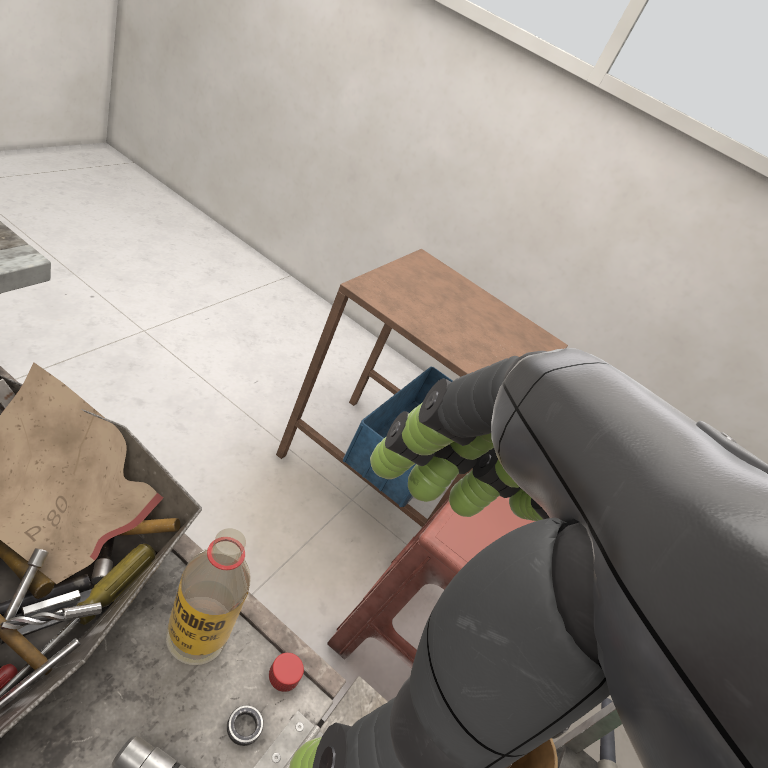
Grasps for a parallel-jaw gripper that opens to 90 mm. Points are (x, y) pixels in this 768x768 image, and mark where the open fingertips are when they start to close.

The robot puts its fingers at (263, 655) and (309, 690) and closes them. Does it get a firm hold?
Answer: Yes

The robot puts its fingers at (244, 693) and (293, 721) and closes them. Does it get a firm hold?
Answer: No

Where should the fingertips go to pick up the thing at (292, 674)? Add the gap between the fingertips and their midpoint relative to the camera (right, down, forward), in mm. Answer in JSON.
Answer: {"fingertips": [[262, 659], [307, 689]], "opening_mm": 51, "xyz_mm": [-93, 272, 562]}

